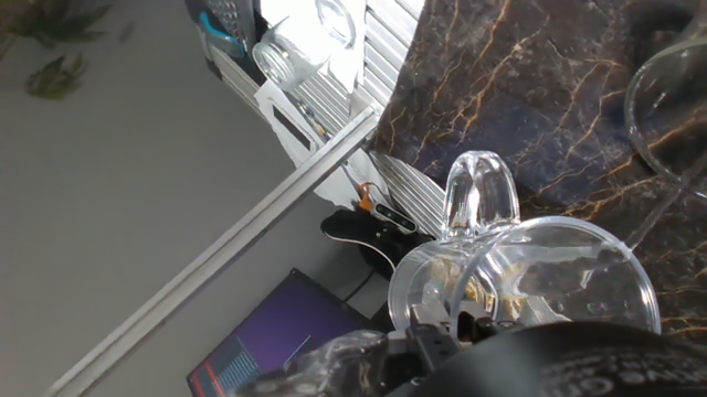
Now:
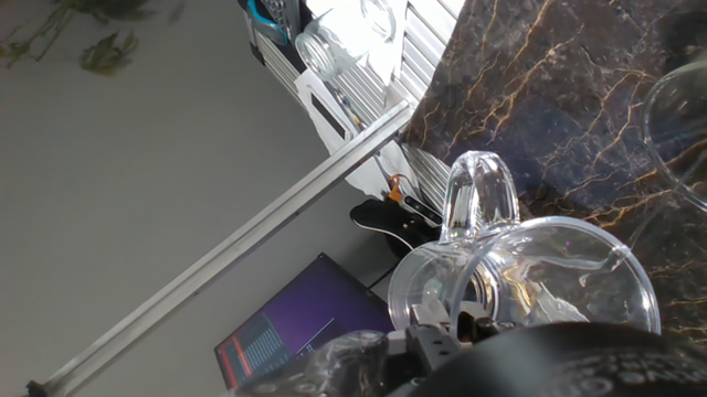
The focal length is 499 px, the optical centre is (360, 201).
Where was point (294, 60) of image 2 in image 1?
[252, 72]
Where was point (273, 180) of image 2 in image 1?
[239, 197]
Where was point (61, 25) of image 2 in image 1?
[5, 51]
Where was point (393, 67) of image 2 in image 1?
[356, 74]
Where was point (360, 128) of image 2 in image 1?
[326, 138]
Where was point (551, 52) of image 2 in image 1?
[517, 47]
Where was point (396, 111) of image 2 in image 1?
[361, 118]
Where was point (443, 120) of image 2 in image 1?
[410, 125]
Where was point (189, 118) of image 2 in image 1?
[146, 139]
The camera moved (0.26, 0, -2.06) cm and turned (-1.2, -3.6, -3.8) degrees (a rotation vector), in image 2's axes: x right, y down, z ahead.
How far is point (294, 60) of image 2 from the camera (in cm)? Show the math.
In image 1: (252, 72)
Lens distortion: small
Corrected for the turn = (252, 72) rotated by (1.2, 3.6, 3.8) degrees = (293, 56)
Parallax in y = 56 - 60 = -4 px, too small to triangulate
Estimated depth ~ 96.0 cm
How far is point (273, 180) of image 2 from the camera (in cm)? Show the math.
In image 1: (239, 197)
Lens distortion: small
Corrected for the turn = (239, 197) rotated by (1.2, 3.6, 3.8) degrees = (273, 180)
Parallax in x = 273 - 273 = 0 px, too small to triangulate
Estimated depth ~ 138.0 cm
